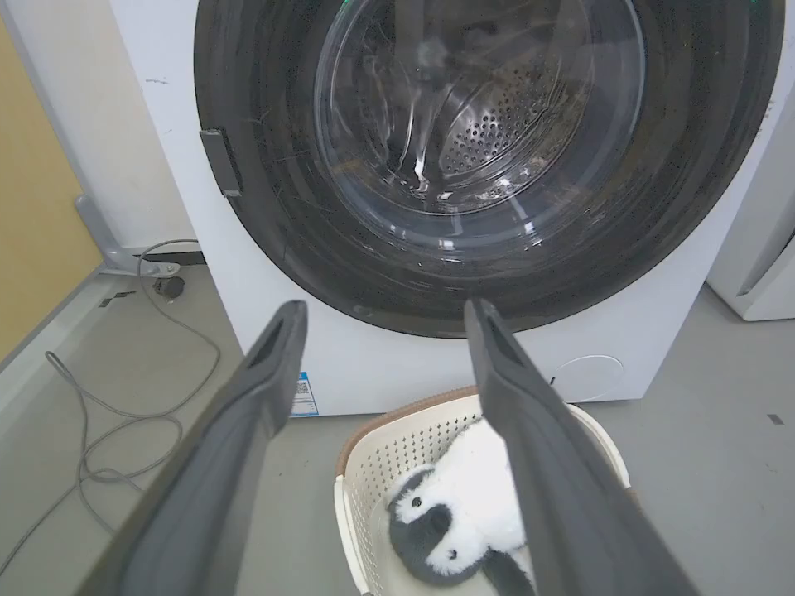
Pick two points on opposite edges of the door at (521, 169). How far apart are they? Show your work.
Real size ≈ 48.7 cm
Edge pixels: (212, 169), (737, 169)
Size in pixels = 737 − 212 = 525 px
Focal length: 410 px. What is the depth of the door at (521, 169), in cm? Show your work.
Depth = focal length × real size / size in pixels = 410 × 48.7 / 525 = 38.0 cm
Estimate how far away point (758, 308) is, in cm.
76.4
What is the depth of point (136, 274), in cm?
106.0
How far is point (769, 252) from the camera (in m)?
0.722
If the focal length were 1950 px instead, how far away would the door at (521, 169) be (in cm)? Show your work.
Depth = focal length × real size / size in pixels = 1950 × 48.7 / 525 = 180.9 cm
